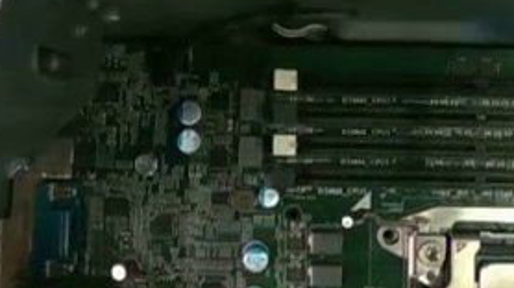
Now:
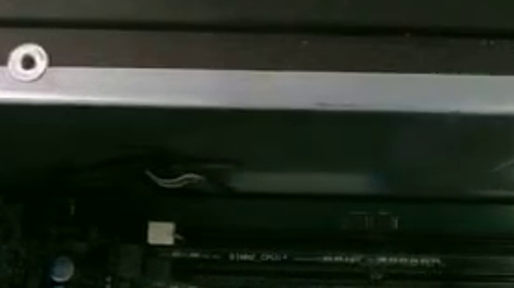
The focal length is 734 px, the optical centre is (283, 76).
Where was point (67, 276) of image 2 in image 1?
[195, 119]
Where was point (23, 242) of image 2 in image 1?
[147, 89]
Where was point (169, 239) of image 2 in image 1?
[293, 85]
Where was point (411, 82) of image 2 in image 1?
out of view
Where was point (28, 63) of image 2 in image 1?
out of view
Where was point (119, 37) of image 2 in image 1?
out of view
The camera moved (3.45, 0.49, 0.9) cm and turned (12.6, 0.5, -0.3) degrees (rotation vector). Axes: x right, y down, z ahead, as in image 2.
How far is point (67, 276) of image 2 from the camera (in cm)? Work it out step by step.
Match in image 1: (195, 119)
Lens distortion: small
Corrected for the turn = (195, 119) rotated by (-12.6, -0.5, 0.3) degrees = (184, 285)
Parallax in x = 184 - 67 = 117 px
Pixels from centre = 184 - 283 = -99 px
Depth = (focal length × move right - pixels from centre × move ahead) / parallax = (734 × 3.45 - (-99) × 0.9) / 117 = (2532.3 - (-89.1)) / 117 = 2621.4 / 117 = 22.4 cm
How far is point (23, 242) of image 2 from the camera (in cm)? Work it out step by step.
Match in image 1: (147, 89)
Lens distortion: small
Corrected for the turn = (147, 89) rotated by (-12.6, -0.5, 0.3) degrees = (136, 253)
Parallax in x = 136 - 23 = 113 px
Pixels from centre = 136 - 283 = -147 px
Depth = (focal length × move right - pixels from centre × move ahead) / parallax = (734 × 3.45 - (-147) × 0.9) / 113 = (2532.3 - (-132.3)) / 113 = 2664.6 / 113 = 23.6 cm
